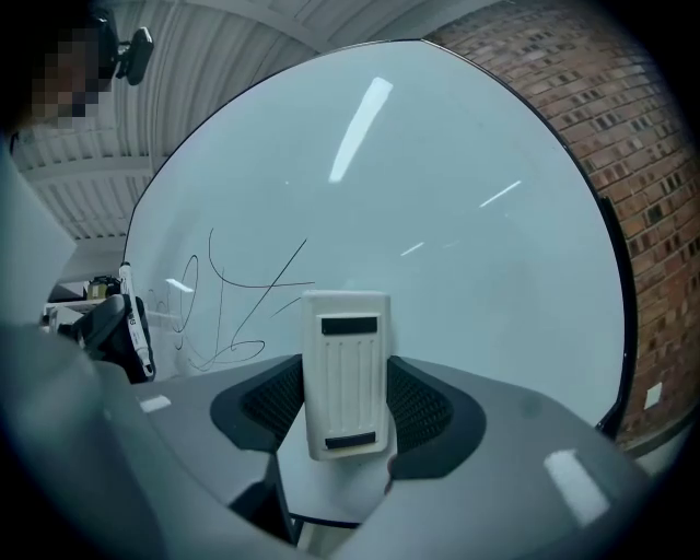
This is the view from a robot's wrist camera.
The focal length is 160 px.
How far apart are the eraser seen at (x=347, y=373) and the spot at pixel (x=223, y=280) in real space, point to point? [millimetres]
164mm.
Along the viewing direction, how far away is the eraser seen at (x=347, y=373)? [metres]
0.087m.
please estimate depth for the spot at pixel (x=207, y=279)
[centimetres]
16.1cm.
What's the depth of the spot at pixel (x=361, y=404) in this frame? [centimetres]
8.5cm.
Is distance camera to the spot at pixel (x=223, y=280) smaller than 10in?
Yes.
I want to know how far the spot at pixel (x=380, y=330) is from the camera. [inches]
3.7in.
